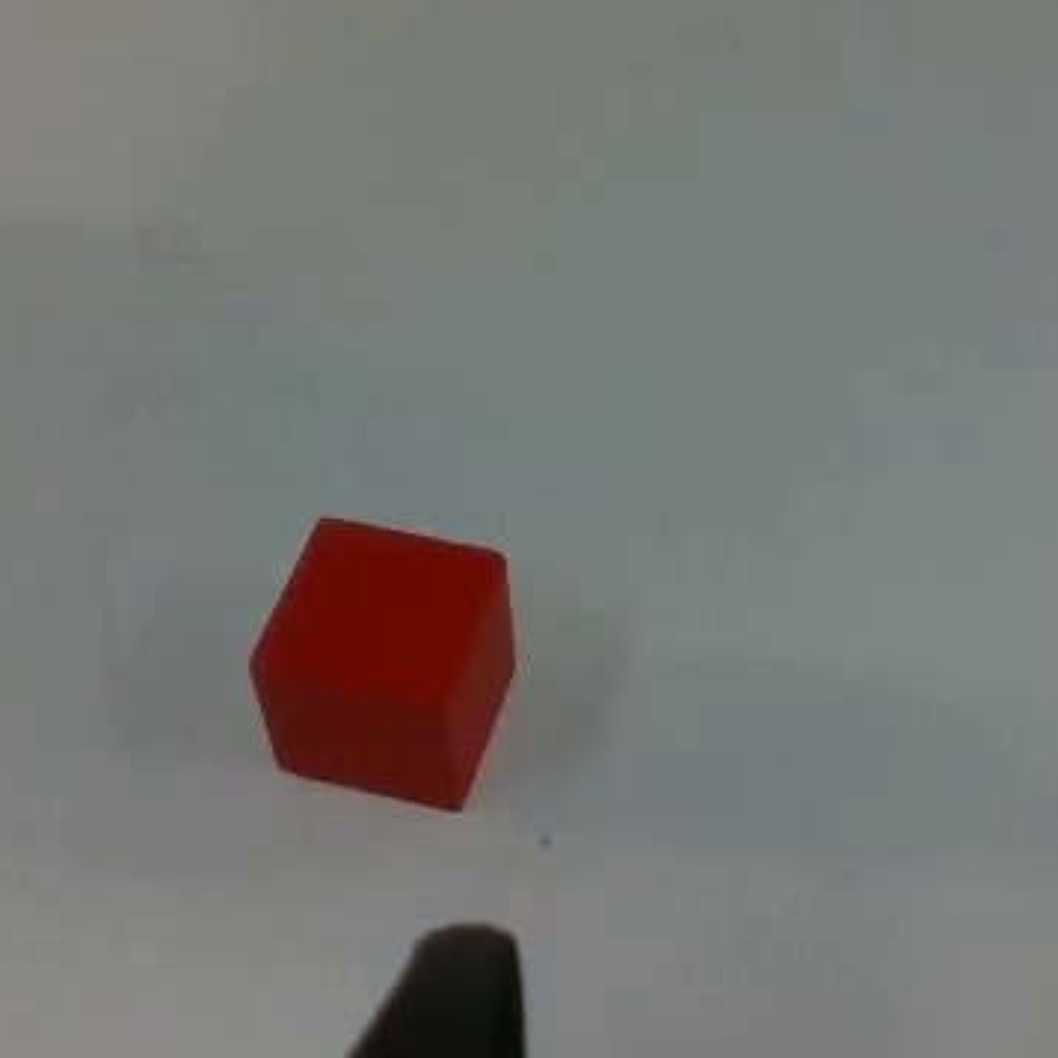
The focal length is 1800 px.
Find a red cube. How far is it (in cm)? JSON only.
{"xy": [383, 653], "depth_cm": 42.2}
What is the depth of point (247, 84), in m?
0.647
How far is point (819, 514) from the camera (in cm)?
51.5
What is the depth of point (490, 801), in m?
0.454
